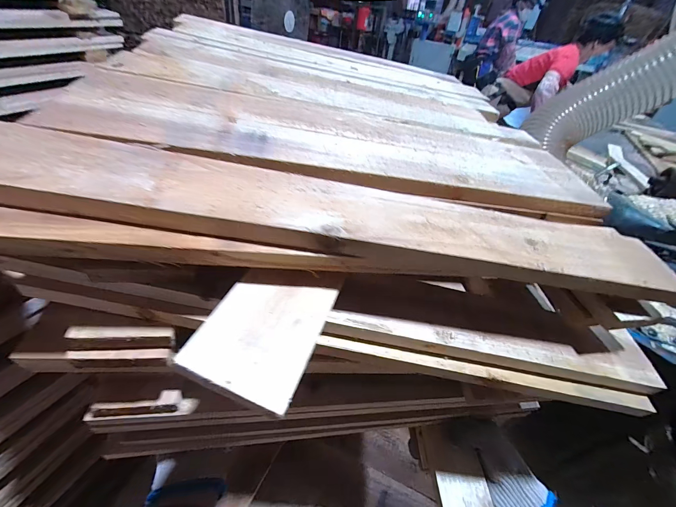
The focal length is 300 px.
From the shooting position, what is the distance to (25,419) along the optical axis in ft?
1.130

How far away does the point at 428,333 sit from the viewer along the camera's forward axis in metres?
0.225

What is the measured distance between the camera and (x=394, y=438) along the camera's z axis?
0.507 meters

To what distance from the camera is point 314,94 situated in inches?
13.48

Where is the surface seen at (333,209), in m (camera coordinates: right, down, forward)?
(-0.003, -0.029, 0.195)

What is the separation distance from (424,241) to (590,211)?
225 mm

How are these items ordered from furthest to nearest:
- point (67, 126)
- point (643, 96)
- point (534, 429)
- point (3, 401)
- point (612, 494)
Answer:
point (534, 429)
point (643, 96)
point (612, 494)
point (3, 401)
point (67, 126)

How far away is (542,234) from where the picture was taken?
0.229 meters

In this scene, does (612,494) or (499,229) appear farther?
(612,494)

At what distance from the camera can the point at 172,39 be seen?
36.8 cm

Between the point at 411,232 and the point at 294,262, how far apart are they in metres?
0.079

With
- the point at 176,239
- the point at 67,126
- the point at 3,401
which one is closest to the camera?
the point at 176,239

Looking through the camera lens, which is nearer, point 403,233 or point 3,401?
point 403,233

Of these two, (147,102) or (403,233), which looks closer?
(403,233)

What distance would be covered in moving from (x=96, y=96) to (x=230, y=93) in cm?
10.7

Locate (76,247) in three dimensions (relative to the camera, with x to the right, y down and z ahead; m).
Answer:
(-0.139, -0.003, 0.158)

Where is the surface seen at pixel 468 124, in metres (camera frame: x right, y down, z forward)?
(0.167, -0.166, 0.384)

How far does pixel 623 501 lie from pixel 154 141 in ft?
3.162

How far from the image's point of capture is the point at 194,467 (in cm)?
30.8

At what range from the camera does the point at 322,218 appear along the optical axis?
18.6 centimetres

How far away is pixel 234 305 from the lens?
177mm

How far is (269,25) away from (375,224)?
2.622 meters

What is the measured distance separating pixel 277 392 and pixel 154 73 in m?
0.312
